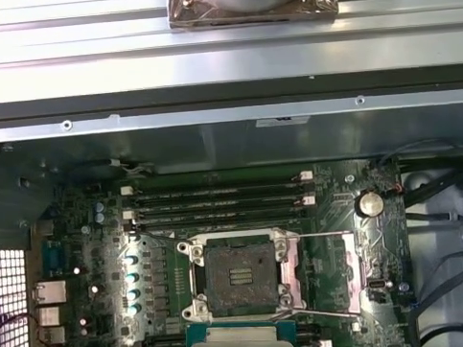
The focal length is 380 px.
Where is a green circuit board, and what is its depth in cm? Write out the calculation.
Location: (120, 229)
Opposite edges: (67, 285), (410, 280)
Size in pixels = sqrt((410 - 67)**2 + (285 - 280)**2) = 343 px
Physical size ~ 28.3 cm
Depth = focal length * physical size / size in pixels = 380 * 28.3 / 343 = 31.4 cm
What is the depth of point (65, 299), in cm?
29.2
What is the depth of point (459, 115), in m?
0.219
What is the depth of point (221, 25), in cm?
34.2
